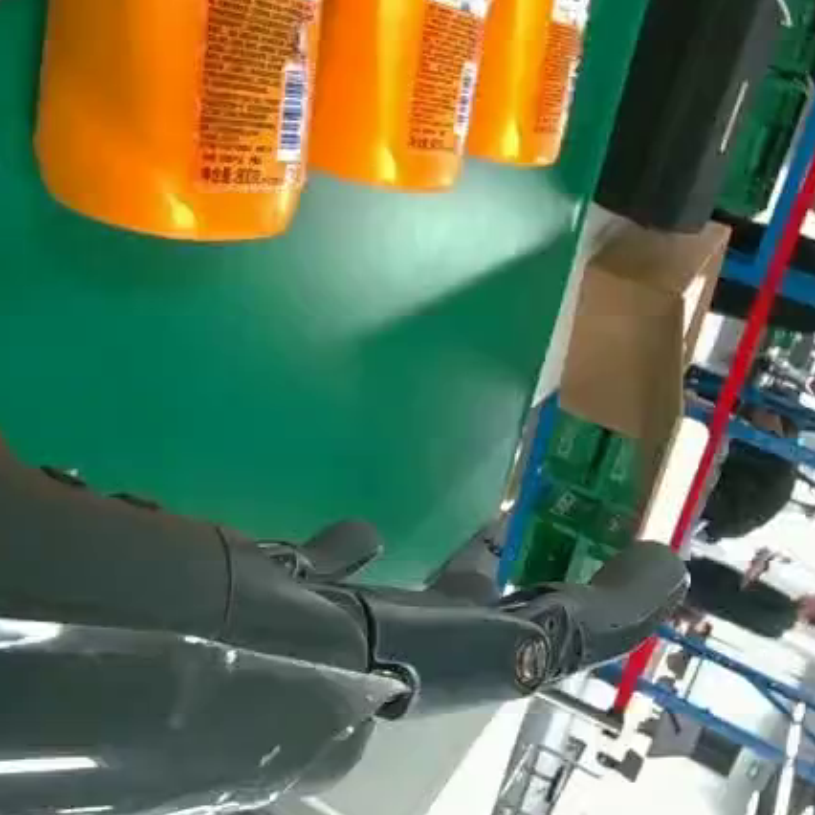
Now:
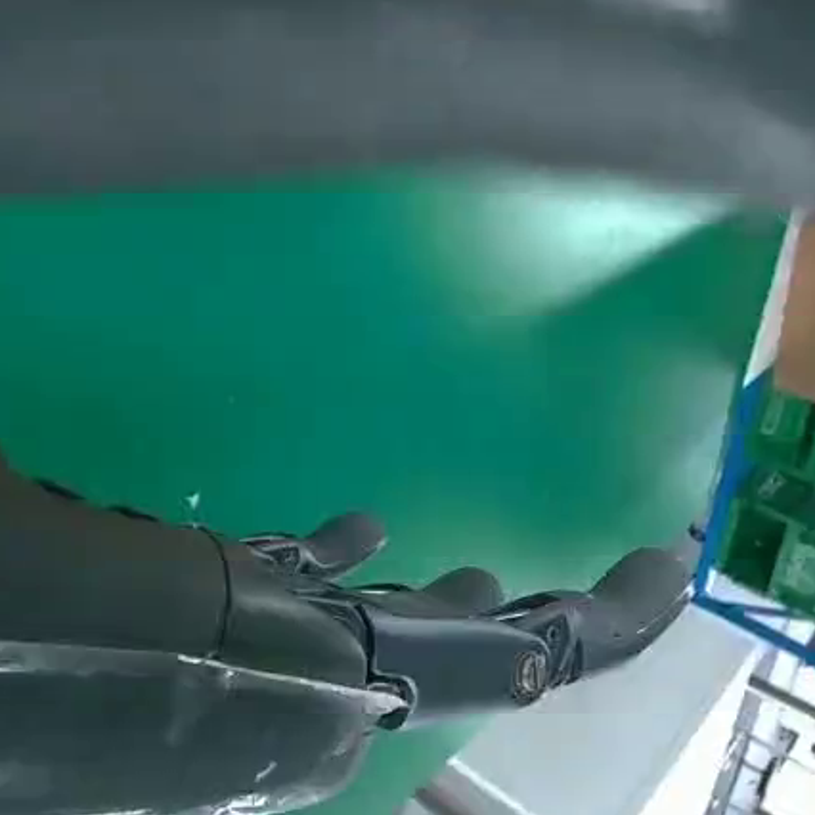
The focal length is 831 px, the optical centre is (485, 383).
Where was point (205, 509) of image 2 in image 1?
hidden
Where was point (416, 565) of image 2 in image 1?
hidden
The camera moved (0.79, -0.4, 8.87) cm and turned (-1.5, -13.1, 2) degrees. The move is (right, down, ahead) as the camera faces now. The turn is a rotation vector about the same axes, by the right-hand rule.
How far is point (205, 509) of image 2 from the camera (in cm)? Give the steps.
Same point in image 1: hidden, so can't triangulate
Depth by eye ~ 32.0 cm
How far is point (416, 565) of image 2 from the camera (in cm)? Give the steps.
Same point in image 1: hidden, so can't triangulate
Depth by eye ~ 47.0 cm
